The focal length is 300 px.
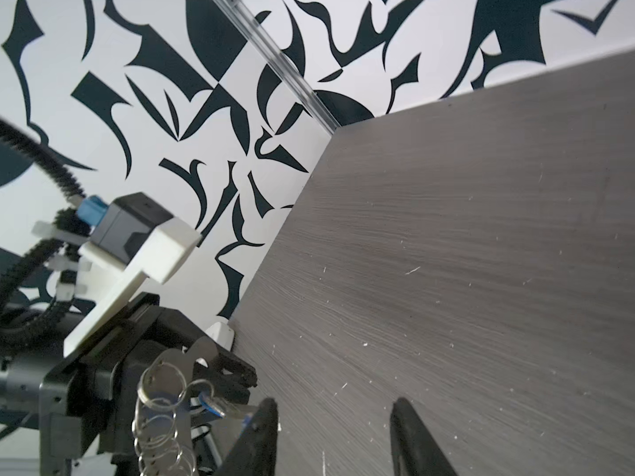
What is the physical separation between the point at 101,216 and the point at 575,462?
14.44 inches

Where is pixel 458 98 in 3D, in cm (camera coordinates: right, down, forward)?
(26.2, -24.1, 53.8)

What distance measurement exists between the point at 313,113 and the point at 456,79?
409 millimetres

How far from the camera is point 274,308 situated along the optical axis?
60.5 cm

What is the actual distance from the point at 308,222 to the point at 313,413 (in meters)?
0.383

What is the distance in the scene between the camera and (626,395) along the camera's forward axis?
0.696 feet

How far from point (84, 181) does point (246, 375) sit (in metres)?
0.579

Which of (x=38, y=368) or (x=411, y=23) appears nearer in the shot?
(x=38, y=368)

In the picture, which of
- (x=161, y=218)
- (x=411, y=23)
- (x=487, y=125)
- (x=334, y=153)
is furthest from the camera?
(x=334, y=153)

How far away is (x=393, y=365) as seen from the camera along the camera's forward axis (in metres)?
0.361

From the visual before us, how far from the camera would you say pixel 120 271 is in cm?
17.5

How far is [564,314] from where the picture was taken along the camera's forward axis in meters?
0.265

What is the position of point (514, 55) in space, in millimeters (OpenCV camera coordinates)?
(319, -277, 466)

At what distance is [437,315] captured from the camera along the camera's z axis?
35.3cm

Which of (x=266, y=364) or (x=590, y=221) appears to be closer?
(x=590, y=221)

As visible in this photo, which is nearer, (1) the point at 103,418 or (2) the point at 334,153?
(1) the point at 103,418

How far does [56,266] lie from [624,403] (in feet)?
1.316

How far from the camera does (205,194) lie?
0.728 meters

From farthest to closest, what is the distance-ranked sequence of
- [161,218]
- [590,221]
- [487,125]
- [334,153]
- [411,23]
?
1. [334,153]
2. [411,23]
3. [487,125]
4. [590,221]
5. [161,218]

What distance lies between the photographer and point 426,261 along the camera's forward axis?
15.94 inches

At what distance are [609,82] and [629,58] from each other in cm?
3.4

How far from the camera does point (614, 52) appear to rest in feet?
1.218

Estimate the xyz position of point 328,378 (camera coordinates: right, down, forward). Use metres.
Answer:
(0.016, 0.188, 0.421)
